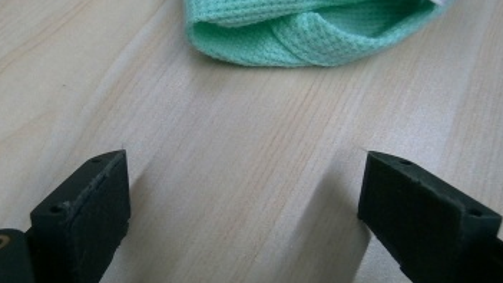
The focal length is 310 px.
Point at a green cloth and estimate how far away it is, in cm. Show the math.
Pixel: (281, 22)
Endpoints: (187, 21), (427, 21)
Span in the image = 427 - 187 = 240 px
Actual span ≈ 9.0 cm
Depth = focal length * actual span / span in the image = 310 * 9.0 / 240 = 11.6 cm
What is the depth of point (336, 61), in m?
0.119
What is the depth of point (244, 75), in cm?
12.2
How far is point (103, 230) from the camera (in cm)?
7.4
